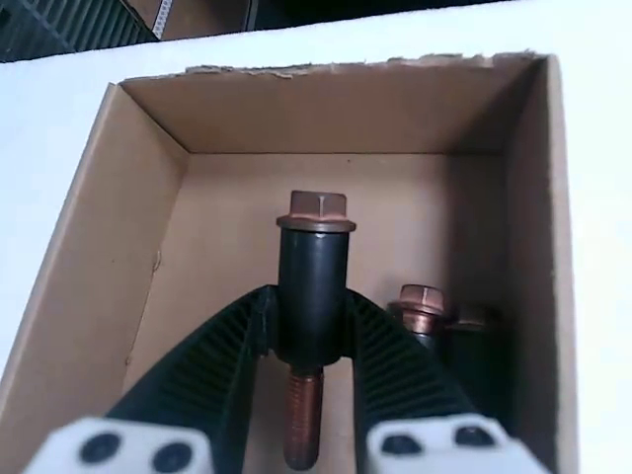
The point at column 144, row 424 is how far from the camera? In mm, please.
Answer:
Its depth is about 78 millimetres.
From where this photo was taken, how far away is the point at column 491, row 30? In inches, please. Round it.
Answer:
8 inches, roughly.
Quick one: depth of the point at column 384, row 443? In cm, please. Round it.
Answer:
Its depth is about 8 centimetres.
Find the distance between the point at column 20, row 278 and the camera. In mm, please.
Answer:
Close to 217 millimetres.
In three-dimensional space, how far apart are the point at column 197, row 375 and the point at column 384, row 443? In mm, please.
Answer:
That's roughly 40 millimetres.
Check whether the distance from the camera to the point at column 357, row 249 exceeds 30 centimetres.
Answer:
No.
